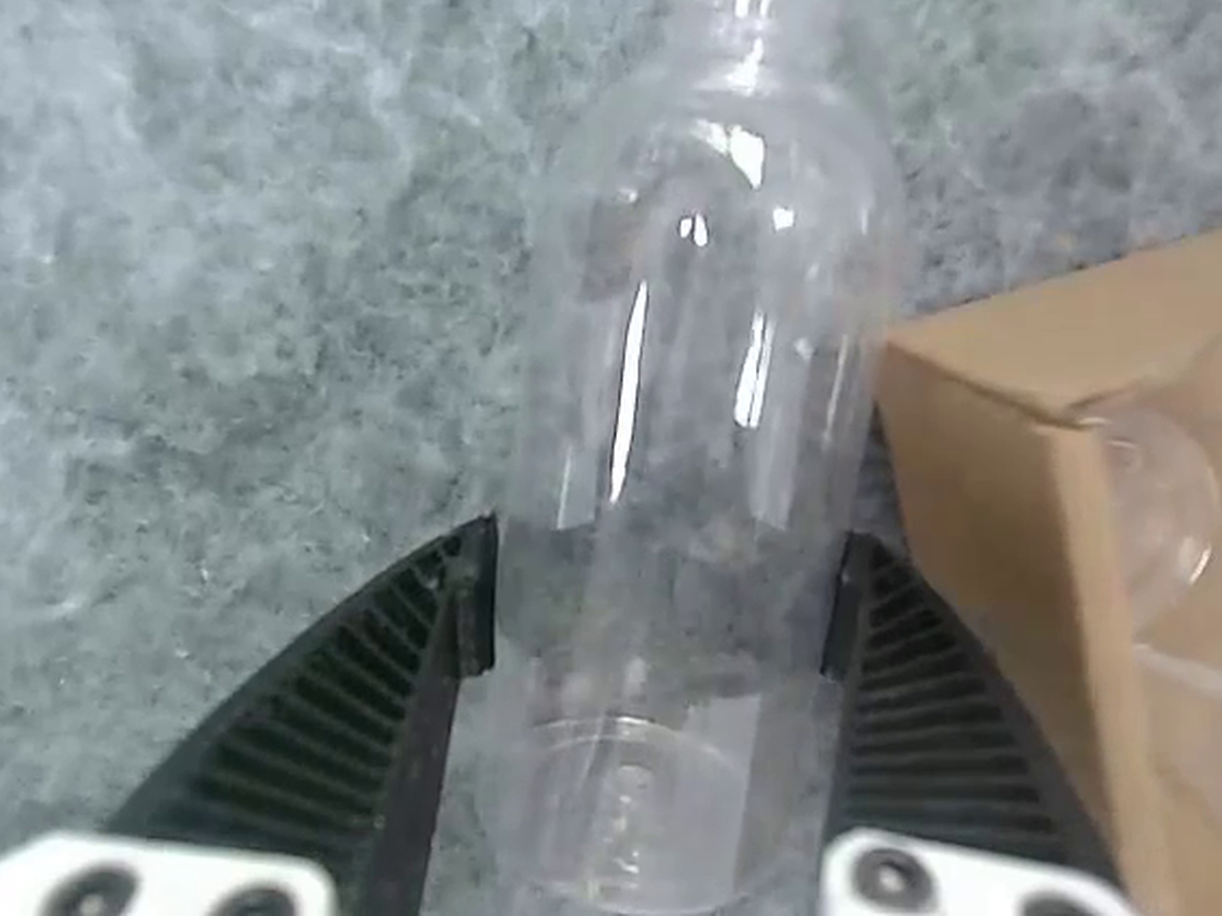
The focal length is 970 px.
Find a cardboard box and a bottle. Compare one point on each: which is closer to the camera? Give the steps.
Cardboard box: pixel (996, 386), depth ≈ 10.2 cm
Bottle: pixel (714, 274), depth ≈ 12.3 cm
Comparison: 10.2 < 12.3
Closer: cardboard box
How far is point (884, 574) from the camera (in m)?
0.123
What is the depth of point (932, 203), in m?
0.140
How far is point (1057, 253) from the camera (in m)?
0.143
